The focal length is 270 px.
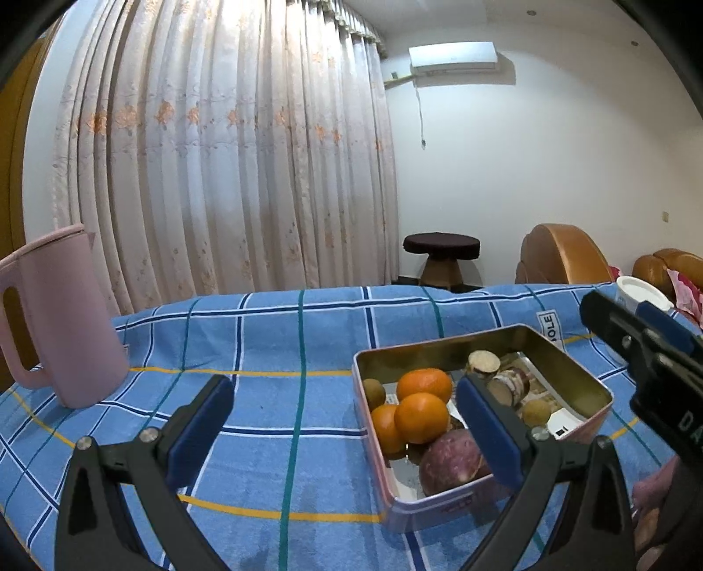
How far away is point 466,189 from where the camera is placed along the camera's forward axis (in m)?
2.078

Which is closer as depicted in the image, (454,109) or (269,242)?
(269,242)

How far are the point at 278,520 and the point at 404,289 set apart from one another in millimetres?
281

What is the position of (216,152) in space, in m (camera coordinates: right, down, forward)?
(-0.548, -0.638, 0.938)

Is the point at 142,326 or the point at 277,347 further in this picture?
the point at 142,326

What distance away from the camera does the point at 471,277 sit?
91.45 inches

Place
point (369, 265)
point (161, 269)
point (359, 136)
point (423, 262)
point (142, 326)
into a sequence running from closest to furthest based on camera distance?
point (142, 326) → point (161, 269) → point (359, 136) → point (369, 265) → point (423, 262)

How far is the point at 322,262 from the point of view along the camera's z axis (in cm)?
161.9

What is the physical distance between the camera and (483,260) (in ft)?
7.334

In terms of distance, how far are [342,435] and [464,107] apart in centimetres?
262.9

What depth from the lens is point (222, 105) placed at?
2.837 ft

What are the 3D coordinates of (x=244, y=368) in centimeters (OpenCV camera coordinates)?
(-11.1, 7.7, 28.2)

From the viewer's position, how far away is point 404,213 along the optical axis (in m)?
2.424

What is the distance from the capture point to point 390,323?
29.5cm

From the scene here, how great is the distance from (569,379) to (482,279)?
240.3 centimetres

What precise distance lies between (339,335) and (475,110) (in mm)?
2517

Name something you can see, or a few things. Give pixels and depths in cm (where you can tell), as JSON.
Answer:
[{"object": "blue checked cloth", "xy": [273, 351], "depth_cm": 29.4}, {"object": "metal tin", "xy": [567, 364], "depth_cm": 18.5}, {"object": "pink jug", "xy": [57, 316]}, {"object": "purple fruit", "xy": [452, 460], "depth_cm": 12.0}]

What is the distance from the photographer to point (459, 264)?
231.0 cm
